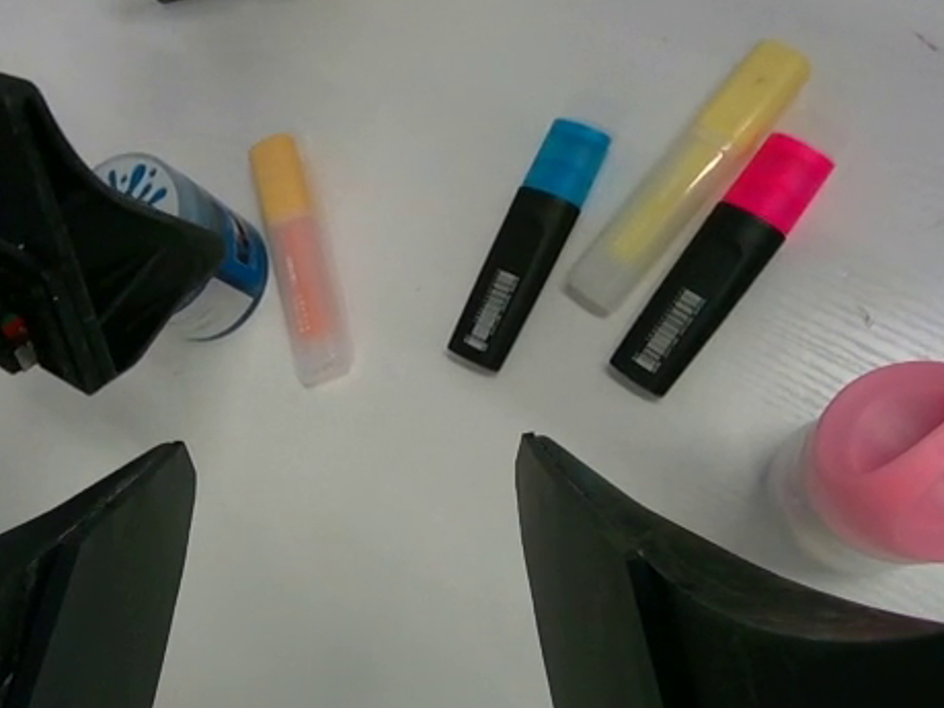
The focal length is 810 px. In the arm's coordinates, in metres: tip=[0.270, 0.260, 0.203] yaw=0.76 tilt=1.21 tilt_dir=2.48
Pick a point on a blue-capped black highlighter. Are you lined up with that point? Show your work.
Blue-capped black highlighter: pixel (548, 202)
Going straight down, the gripper lands at: (543, 536)
Error right in the picture: about 0.014 m
Error up in the picture: about 0.126 m
Picture right, in the arm's axes = (cos(yaw), sin(yaw)) = (cos(0.76), sin(0.76)) = (0.725, 0.689)
Picture up, in the arm's axes = (-sin(yaw), cos(yaw)) = (-0.689, 0.725)
Move = error right * picture right + error up * picture up = 0.014 * (0.725, 0.689) + 0.126 * (-0.689, 0.725) = (-0.077, 0.101) m
Goal = tip + move = (0.270, 0.260) + (-0.077, 0.101) = (0.193, 0.361) m
Distance to move = sqrt((-0.077)^2 + 0.101^2) = 0.127 m
Lined up (within 0.02 m)? 0.127 >= 0.02, so no
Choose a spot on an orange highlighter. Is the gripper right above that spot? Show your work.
Orange highlighter: pixel (302, 263)
Going straight down, the gripper lands at: (543, 536)
Error right in the picture: about -0.093 m
Error up in the picture: about 0.119 m
Picture right, in the arm's axes = (cos(yaw), sin(yaw)) = (cos(0.76), sin(0.76)) = (0.725, 0.689)
Picture up, in the arm's axes = (-sin(yaw), cos(yaw)) = (-0.689, 0.725)
Move = error right * picture right + error up * picture up = -0.093 * (0.725, 0.689) + 0.119 * (-0.689, 0.725) = (-0.149, 0.022) m
Goal = tip + move = (0.270, 0.260) + (-0.149, 0.022) = (0.121, 0.282) m
Distance to move = sqrt((-0.149)^2 + 0.022^2) = 0.151 m
Lined up (within 0.02 m)? 0.151 >= 0.02, so no
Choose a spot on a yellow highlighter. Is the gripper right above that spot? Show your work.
Yellow highlighter: pixel (768, 81)
Going straight down, the gripper lands at: (543, 536)
Error right in the picture: about 0.099 m
Error up in the picture: about 0.157 m
Picture right, in the arm's axes = (cos(yaw), sin(yaw)) = (cos(0.76), sin(0.76)) = (0.725, 0.689)
Picture up, in the arm's axes = (-sin(yaw), cos(yaw)) = (-0.689, 0.725)
Move = error right * picture right + error up * picture up = 0.099 * (0.725, 0.689) + 0.157 * (-0.689, 0.725) = (-0.036, 0.182) m
Goal = tip + move = (0.270, 0.260) + (-0.036, 0.182) = (0.234, 0.442) m
Distance to move = sqrt((-0.036)^2 + 0.182^2) = 0.186 m
Lined up (within 0.02 m)? 0.186 >= 0.02, so no
